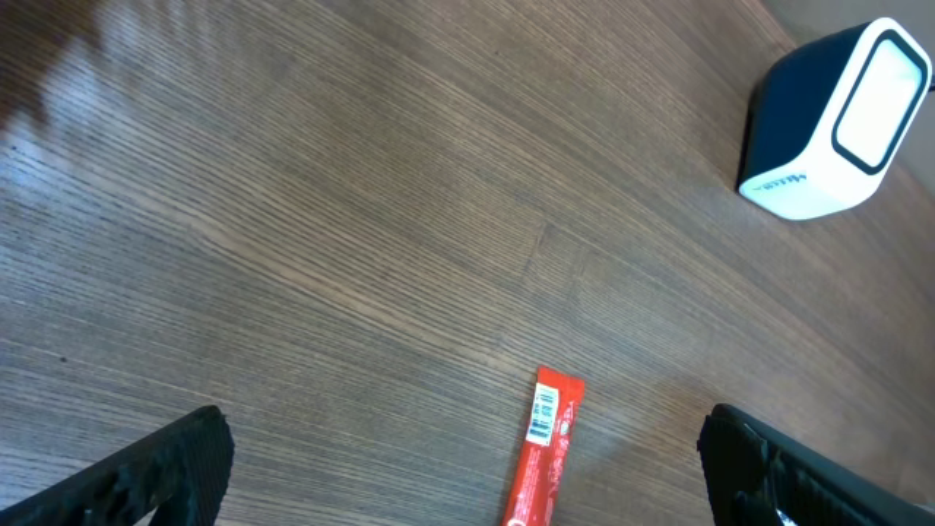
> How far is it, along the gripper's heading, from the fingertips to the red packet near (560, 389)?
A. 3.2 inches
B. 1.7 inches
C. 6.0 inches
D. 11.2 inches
C
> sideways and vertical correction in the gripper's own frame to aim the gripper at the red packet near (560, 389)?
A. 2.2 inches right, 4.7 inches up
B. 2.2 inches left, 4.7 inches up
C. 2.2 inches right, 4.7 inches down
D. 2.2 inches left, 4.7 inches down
C
